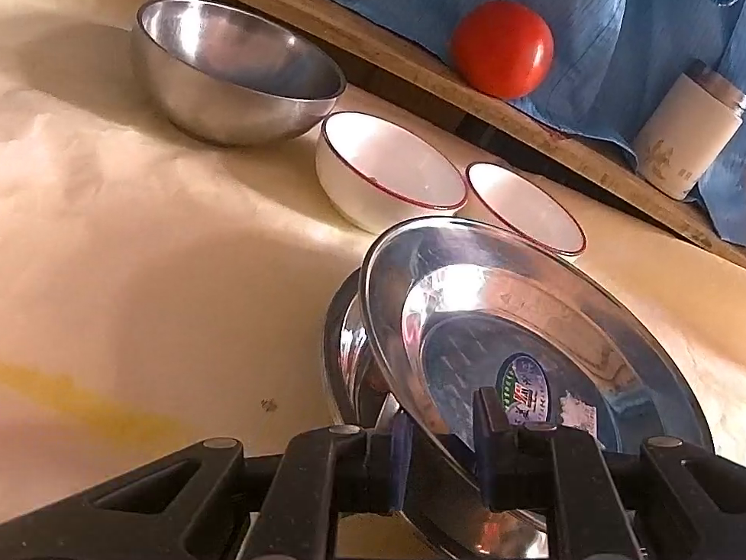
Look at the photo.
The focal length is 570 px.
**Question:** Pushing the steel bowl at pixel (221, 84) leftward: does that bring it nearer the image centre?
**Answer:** no

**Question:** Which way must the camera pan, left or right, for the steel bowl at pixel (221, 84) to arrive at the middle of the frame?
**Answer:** left

